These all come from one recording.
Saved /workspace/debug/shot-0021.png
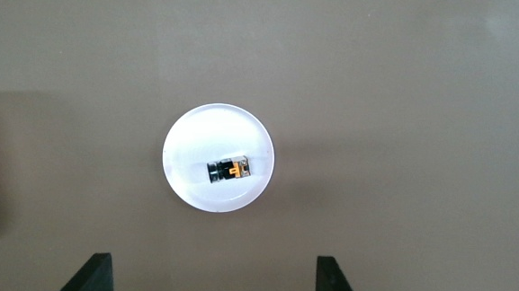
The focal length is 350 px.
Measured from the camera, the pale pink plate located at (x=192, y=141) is 59 centimeters away.
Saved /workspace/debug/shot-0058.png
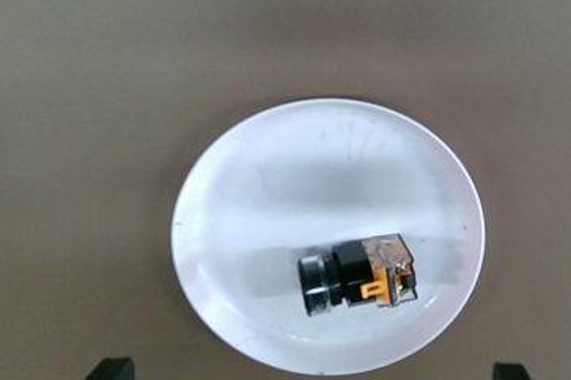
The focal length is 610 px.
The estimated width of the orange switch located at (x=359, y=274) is 4 centimeters.
